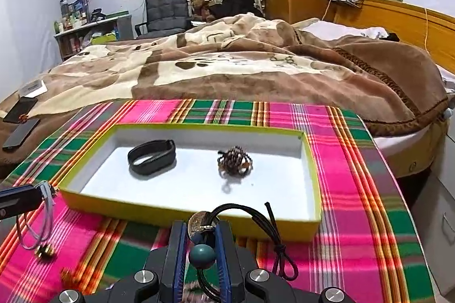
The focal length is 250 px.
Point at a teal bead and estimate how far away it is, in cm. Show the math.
Pixel: (201, 256)
Edges: (192, 266), (211, 247)
Size in pixels = √((211 − 192)² + (266 − 247)²) = 27 px
True size ≈ 1.3 cm
Depth = focal length × true size / size in pixels = 250 × 1.3 / 27 = 12.0 cm
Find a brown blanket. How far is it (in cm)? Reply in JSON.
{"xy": [243, 56], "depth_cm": 92.5}
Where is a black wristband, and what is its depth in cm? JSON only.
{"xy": [159, 156], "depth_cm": 30.5}
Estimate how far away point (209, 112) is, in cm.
43.3
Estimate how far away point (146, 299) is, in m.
0.072
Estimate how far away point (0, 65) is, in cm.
130.1
